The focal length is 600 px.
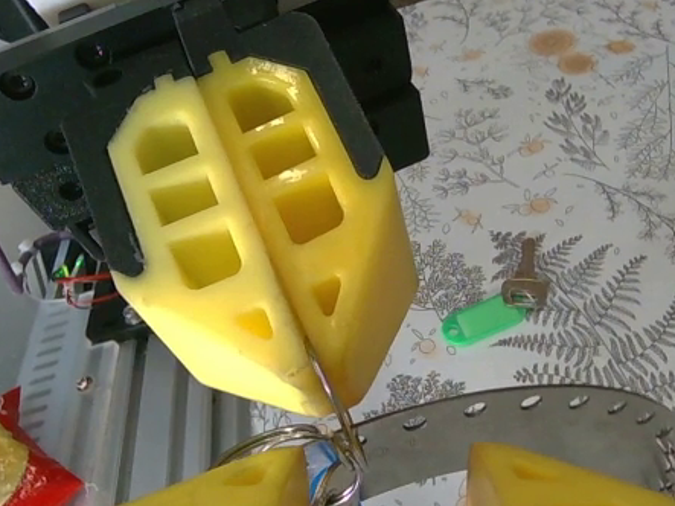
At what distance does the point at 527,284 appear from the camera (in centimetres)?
32.9

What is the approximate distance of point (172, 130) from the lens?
4.37 inches

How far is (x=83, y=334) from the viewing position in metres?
0.405

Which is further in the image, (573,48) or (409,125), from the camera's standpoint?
(573,48)

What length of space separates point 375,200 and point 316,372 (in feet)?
0.099

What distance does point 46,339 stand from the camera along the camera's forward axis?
412 millimetres

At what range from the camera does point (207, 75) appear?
112 millimetres

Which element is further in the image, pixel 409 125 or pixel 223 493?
pixel 409 125

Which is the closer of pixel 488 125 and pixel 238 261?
pixel 238 261

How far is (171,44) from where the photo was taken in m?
0.121

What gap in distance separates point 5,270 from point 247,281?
32.9 centimetres

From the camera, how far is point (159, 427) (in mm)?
339

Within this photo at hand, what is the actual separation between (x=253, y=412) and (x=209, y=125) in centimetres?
24.7

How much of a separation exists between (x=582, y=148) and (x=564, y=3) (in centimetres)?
20.7

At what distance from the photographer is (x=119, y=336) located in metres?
0.389

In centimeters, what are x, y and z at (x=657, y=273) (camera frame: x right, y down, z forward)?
(17.4, 1.1, 31.2)

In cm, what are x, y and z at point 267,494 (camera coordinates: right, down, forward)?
(-0.9, 3.0, 7.5)

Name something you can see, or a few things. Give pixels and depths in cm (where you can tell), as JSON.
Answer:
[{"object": "keyring", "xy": [339, 407]}, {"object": "perforated grey metal band", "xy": [543, 413]}, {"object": "green-headed key", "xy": [483, 322], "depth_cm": 32.1}]
